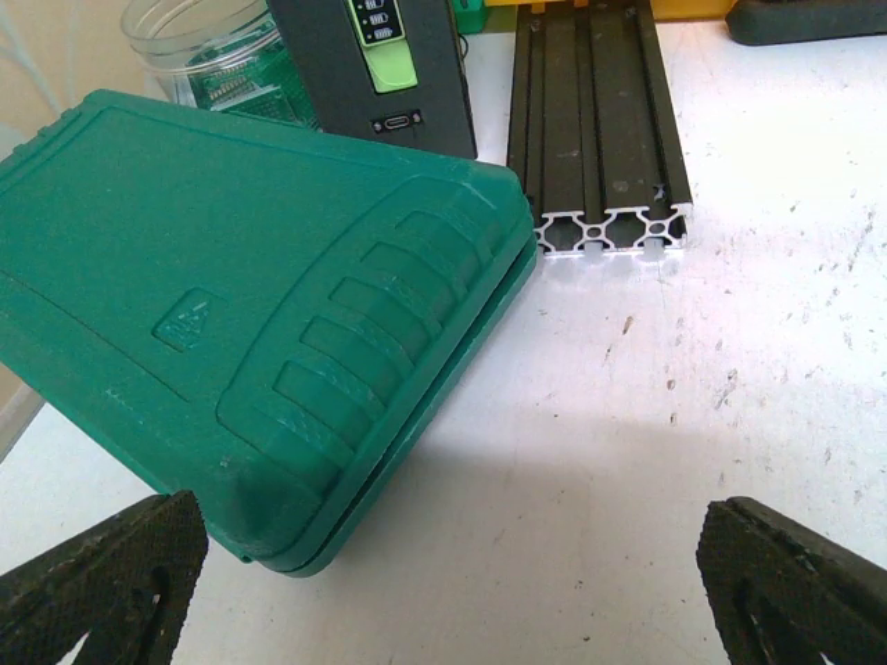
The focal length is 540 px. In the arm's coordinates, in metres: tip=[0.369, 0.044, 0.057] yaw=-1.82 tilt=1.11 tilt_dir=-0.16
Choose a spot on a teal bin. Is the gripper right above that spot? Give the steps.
Teal bin: pixel (254, 301)
Spot straight below the gripper: (494, 591)
Error right in the image ≈ -0.052 m
Error up in the image ≈ 0.062 m
Image right, in the arm's axes = (cos(yaw), sin(yaw)) = (cos(-1.82), sin(-1.82)) = (-0.247, -0.969)
Image up, in the arm's axes = (-sin(yaw), cos(yaw)) = (0.969, -0.247)
Move = error right * image right + error up * image up = -0.052 * (-0.247, -0.969) + 0.062 * (0.969, -0.247) = (0.073, 0.035) m
New position = tip + move = (0.369, 0.044) + (0.073, 0.035) = (0.442, 0.079) m
Length of the move = sqrt(0.073^2 + 0.035^2) = 0.081 m
Lined up (within 0.02 m)? 0.081 >= 0.02, so no
